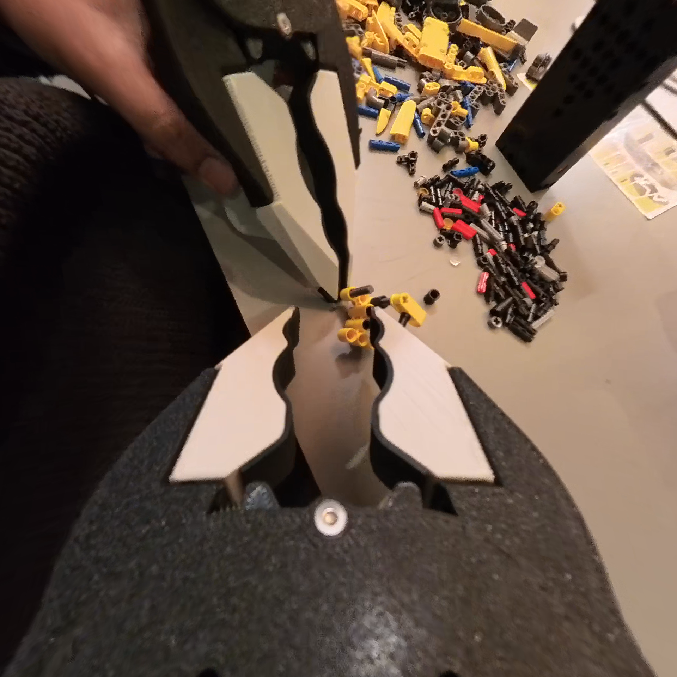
the point at (561, 489) vs the point at (164, 322) closest ... point at (561, 489)
the point at (5, 123) range from camera (centimeters) ... 10.7
range to the point at (480, 657) (centimeters) ... 3.8
the point at (505, 16) camera distance (centimeters) ... 32.3
farther one between the point at (633, 267) and the point at (138, 428) ... point at (633, 267)
spatial distance the point at (633, 267) to the point at (5, 123) (centimeters) ... 38.3
